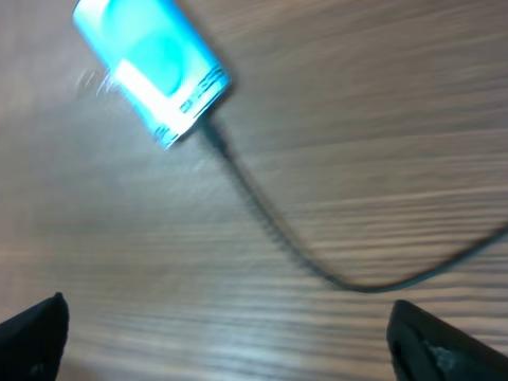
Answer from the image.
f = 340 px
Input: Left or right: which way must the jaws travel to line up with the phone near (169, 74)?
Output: Should be left.
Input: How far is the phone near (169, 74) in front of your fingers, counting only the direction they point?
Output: That'd be 19.0 cm.
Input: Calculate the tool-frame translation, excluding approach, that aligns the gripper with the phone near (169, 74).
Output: You'd move 4.4 cm to the left and 4.4 cm up.
